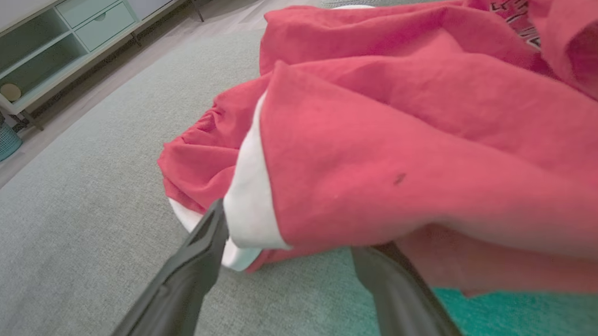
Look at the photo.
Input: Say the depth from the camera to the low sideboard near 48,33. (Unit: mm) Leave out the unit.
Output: 1600
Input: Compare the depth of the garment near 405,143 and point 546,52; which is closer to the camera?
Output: garment near 405,143
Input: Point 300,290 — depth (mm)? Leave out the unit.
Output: 120
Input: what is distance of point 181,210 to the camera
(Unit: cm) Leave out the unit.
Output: 14.2
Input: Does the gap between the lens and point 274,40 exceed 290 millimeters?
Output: no
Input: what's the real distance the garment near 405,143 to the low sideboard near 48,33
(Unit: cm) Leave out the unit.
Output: 229.1
